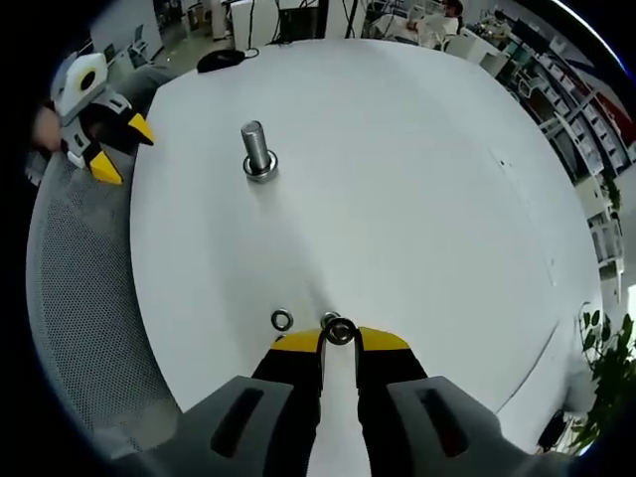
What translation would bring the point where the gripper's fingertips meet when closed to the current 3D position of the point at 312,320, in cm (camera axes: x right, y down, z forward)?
(-2.8, 1.8, 4.7)

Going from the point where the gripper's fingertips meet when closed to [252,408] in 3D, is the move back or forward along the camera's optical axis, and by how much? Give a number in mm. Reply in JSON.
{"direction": "back", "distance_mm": 85}

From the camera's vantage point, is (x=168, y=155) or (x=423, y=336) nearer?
(x=423, y=336)

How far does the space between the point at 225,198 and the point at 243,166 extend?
39mm

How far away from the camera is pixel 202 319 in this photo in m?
0.162

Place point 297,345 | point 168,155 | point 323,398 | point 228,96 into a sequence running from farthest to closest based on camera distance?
point 228,96 → point 168,155 → point 323,398 → point 297,345

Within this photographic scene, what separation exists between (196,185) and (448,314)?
316 millimetres

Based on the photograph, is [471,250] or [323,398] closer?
[323,398]

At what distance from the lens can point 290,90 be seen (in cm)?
26.7

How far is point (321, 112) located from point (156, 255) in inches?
10.87

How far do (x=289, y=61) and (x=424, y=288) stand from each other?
45.5cm

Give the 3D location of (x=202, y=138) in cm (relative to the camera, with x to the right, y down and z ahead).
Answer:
(-17.7, -13.5, 22.4)

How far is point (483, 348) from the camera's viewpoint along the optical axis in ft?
0.584

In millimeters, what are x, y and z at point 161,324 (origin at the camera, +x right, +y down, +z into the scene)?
(-179, 91, 152)

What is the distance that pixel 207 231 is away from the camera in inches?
7.41

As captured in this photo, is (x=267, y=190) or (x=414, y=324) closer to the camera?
(x=414, y=324)

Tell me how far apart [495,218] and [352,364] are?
0.882 feet

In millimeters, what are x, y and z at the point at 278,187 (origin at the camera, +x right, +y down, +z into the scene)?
(-56, -53, 211)

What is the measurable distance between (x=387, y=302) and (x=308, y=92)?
0.308m

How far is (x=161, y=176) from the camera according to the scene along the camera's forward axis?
0.201 metres

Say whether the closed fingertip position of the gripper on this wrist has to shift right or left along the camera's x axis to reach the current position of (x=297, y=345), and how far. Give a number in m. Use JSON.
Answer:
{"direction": "left", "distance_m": 0.027}

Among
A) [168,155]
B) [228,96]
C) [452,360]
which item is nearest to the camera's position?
[452,360]

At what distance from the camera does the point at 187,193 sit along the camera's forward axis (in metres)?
0.198

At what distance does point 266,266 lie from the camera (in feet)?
0.607

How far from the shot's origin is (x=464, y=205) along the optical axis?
23.3 cm

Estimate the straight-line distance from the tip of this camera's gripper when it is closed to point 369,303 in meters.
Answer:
0.062

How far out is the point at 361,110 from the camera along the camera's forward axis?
0.864 feet
